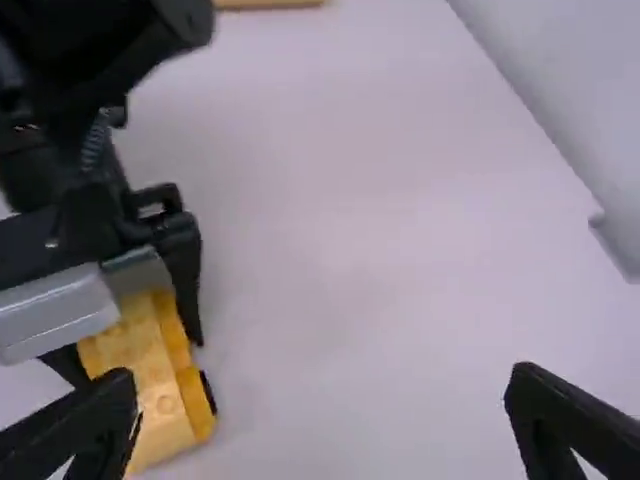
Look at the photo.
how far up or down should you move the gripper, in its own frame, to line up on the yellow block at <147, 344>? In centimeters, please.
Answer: 6.8 down
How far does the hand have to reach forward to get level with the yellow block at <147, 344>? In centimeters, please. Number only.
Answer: 9.6
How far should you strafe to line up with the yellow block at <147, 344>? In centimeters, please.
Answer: 9.5 left
